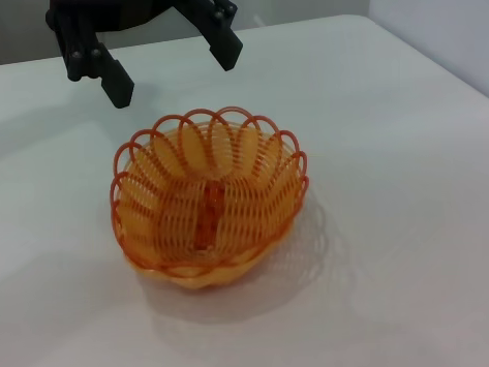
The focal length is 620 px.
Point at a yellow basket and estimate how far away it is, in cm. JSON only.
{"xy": [260, 233], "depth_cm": 45.1}
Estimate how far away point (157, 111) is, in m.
0.644
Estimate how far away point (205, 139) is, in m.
0.529
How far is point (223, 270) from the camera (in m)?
0.390
